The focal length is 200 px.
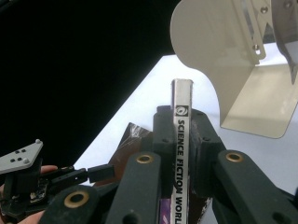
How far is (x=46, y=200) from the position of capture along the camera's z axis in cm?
26.0

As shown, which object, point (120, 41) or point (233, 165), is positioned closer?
point (233, 165)

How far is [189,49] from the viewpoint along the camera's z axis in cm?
24.3

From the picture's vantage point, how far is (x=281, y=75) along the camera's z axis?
291mm

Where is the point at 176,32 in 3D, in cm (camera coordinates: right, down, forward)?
(3.1, -9.0, 22.7)

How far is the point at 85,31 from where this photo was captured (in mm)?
1197

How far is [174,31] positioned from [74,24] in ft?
3.613

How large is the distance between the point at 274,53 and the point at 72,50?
107.8 cm

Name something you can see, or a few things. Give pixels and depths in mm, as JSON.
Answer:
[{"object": "bookend", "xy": [242, 70], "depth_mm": 316}, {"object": "purple magazine", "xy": [182, 117], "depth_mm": 90}]

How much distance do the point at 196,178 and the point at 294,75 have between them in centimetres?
24.8

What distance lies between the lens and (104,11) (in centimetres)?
125.1

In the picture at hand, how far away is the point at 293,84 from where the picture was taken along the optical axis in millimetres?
266

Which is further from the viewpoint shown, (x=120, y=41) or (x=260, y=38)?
(x=120, y=41)

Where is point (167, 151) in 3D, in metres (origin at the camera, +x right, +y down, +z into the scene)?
(0.007, 0.015, 0.075)

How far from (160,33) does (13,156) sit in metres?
1.426

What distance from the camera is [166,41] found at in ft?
5.018

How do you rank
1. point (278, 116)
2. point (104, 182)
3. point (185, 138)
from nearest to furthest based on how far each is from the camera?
1. point (185, 138)
2. point (278, 116)
3. point (104, 182)

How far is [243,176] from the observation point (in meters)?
0.059
